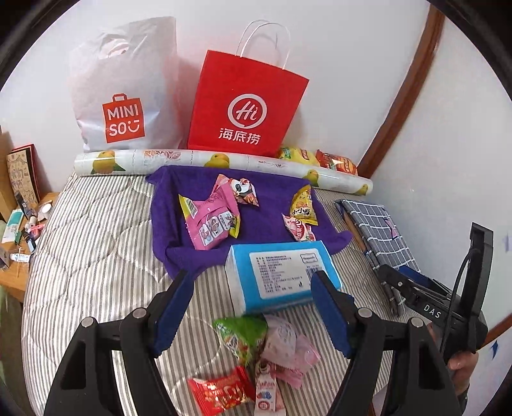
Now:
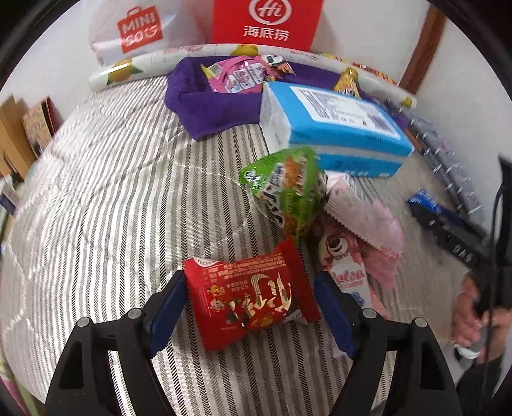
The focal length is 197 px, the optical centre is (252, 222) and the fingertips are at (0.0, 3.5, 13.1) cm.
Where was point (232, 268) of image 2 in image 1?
[214, 384]
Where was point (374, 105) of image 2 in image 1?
[318, 245]
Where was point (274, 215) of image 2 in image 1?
[233, 354]
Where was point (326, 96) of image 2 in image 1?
[276, 258]
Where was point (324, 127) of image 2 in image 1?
[267, 302]
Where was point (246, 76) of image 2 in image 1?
[217, 223]
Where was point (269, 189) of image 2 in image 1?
[230, 345]
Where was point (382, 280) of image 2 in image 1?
[291, 383]
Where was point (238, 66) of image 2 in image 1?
[210, 215]
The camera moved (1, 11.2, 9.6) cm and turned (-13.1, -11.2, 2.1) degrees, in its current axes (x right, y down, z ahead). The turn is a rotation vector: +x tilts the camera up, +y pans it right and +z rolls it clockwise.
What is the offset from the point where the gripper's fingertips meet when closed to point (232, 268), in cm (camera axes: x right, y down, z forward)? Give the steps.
In image 1: (214, 384)
Lens distortion: too large to triangulate
Depth by eye ≈ 10.4 cm
Right of the camera = (x − centre x) × depth ÷ focal length = (232 − 252) × 10.4 ÷ 197 = -1.1 cm
Down from the camera = (y − centre y) × depth ÷ focal length = (268 − 222) × 10.4 ÷ 197 = 2.4 cm
From the fingertips = (right, down, depth) − fingertips = (-1.1, 2.4, 10.4) − (0.0, 3.5, 13.1) = (-1.1, -1.1, -2.7) cm
Between the fingers? maybe
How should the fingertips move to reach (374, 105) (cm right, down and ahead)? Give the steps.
In image 1: (318, 245)
Lens distortion: too large to triangulate
Depth by eye ≈ 17.7 cm
Right of the camera ≈ 15.1 cm
Down from the camera ≈ -14.4 cm
From the fingertips = (right, down, depth) − fingertips = (15.1, -14.4, 17.7) − (0.0, 3.5, 13.1) = (15.1, -17.9, 4.6) cm
Between the fingers? no
